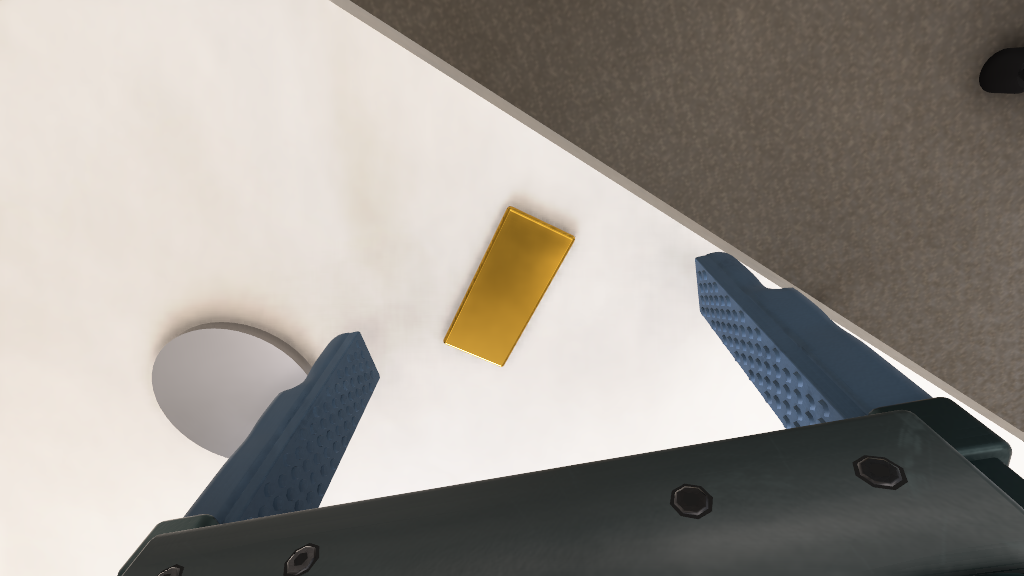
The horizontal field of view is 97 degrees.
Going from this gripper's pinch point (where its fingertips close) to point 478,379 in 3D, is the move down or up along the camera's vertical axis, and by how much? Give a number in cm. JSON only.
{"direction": "down", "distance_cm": 2.6}

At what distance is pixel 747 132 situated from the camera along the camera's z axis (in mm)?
839

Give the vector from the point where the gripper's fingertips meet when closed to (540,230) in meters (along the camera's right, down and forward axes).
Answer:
(0.005, -0.030, 0.003)

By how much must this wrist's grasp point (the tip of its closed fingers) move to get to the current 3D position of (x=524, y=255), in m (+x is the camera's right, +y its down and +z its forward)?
(0.000, -0.022, 0.007)

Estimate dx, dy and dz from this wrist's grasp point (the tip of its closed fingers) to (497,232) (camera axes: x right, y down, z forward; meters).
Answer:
(-0.010, -0.030, 0.004)

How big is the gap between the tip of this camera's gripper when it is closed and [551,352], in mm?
33

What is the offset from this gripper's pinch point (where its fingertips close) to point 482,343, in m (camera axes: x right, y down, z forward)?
(-0.016, 0.010, 0.023)

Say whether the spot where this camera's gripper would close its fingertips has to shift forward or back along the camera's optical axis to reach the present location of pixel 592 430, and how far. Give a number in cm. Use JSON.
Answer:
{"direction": "forward", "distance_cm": 4.3}

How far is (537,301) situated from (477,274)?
0.024 metres

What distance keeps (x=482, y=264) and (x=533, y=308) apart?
0.025 metres

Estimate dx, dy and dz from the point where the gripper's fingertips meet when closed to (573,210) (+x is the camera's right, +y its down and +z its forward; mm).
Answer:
(16, -37, 3)

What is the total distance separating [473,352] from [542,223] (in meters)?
0.057

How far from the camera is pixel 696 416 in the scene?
0.191m

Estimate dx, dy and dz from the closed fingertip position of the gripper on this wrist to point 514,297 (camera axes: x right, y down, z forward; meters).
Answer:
(-0.004, -0.008, 0.014)

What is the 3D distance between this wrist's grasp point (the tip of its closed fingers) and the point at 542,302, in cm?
2.0

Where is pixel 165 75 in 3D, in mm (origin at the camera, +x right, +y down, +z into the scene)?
(-107, -65, 141)

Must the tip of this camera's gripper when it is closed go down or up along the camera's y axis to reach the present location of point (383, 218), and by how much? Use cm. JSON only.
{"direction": "up", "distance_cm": 3.5}

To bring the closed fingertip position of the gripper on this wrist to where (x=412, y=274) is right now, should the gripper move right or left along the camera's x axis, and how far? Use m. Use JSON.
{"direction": "left", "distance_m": 0.041}

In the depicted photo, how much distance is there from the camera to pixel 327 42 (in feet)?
0.446

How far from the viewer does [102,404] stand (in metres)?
0.197
